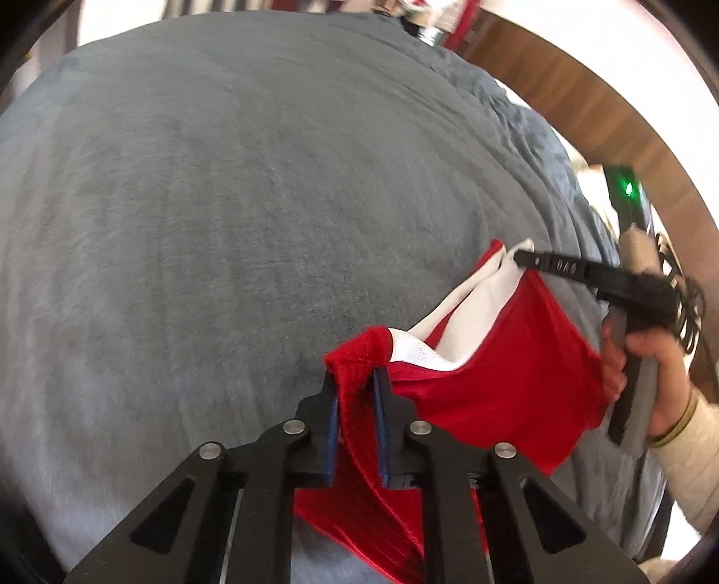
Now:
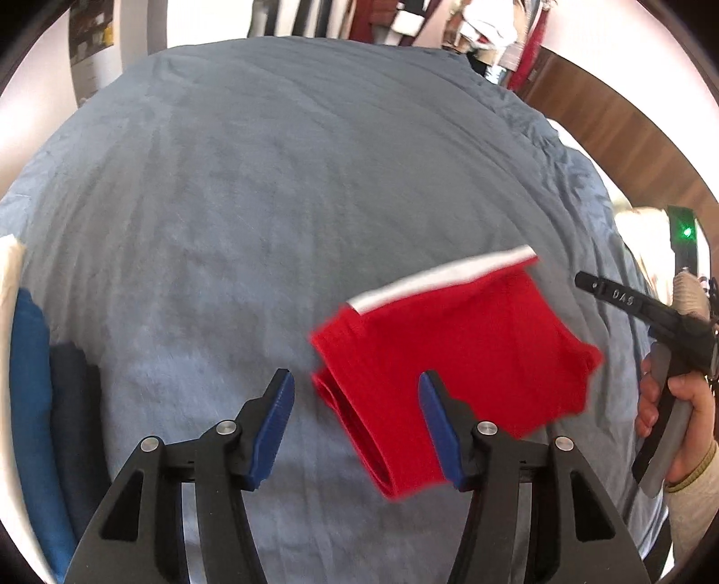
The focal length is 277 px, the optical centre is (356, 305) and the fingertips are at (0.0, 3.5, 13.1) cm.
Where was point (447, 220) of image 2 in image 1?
[418, 202]
